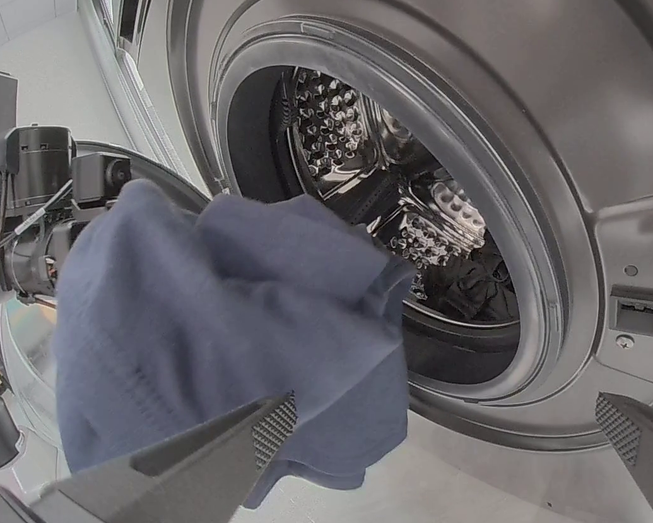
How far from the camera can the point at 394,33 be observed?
0.104m

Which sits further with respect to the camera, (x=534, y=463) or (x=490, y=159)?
(x=534, y=463)

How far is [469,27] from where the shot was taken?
8.1 centimetres

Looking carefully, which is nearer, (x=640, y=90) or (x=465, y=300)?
(x=640, y=90)

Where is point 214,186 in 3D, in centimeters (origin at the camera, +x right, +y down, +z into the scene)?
(-13.6, -8.6, 39.6)

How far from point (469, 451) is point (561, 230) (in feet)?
1.243

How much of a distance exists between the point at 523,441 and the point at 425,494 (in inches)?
13.37

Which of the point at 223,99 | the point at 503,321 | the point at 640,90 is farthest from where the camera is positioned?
the point at 503,321

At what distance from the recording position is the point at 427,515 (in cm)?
45.1

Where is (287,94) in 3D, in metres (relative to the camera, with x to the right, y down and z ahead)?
(-0.041, -0.144, 0.275)

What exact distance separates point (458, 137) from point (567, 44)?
0.053 meters

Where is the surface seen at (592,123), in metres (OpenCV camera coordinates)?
(0.075, -0.041, 0.069)

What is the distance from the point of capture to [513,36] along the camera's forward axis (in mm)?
72

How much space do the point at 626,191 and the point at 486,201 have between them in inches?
2.15

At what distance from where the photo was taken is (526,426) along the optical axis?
0.224 metres

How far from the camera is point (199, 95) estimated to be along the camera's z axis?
0.930 feet

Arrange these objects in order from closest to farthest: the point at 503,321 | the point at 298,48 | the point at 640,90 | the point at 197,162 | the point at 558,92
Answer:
the point at 640,90
the point at 558,92
the point at 298,48
the point at 503,321
the point at 197,162

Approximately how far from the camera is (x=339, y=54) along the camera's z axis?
0.127 metres

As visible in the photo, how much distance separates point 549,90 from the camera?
0.074 metres

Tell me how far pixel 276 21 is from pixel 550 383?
0.257m

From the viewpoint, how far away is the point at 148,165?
1.163ft

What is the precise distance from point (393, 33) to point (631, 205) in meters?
0.106

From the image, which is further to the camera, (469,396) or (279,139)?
(279,139)
